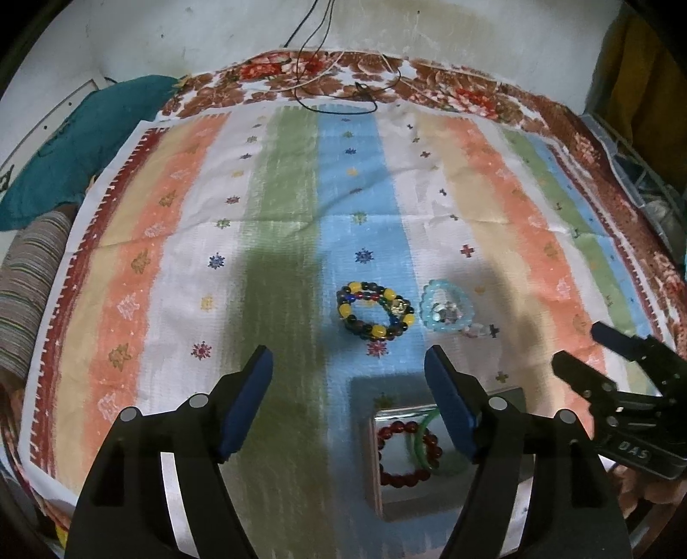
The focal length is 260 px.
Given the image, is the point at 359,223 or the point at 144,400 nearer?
the point at 144,400

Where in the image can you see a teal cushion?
[89,142]

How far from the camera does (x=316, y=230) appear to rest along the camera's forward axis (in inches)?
13.24

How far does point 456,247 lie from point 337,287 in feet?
0.56

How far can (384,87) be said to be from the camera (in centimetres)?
59.1

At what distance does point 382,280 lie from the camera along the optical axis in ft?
1.01

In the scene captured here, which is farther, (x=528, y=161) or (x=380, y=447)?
(x=528, y=161)

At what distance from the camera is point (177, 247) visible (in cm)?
30.5

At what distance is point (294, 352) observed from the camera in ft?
0.83

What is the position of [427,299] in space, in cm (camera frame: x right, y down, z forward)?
(9.2, 1.8, 29.5)

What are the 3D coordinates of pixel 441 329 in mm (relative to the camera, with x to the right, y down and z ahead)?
(103, 50, 278)

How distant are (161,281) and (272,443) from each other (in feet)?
0.78

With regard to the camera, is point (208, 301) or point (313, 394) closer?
point (313, 394)

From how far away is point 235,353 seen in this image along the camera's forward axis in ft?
0.81

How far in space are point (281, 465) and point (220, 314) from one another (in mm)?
171

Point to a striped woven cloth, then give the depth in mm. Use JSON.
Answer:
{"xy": [300, 206], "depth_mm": 356}

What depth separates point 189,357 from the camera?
9.27 inches

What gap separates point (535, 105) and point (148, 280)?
1240 mm

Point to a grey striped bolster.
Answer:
(30, 293)

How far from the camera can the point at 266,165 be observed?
39.9 cm
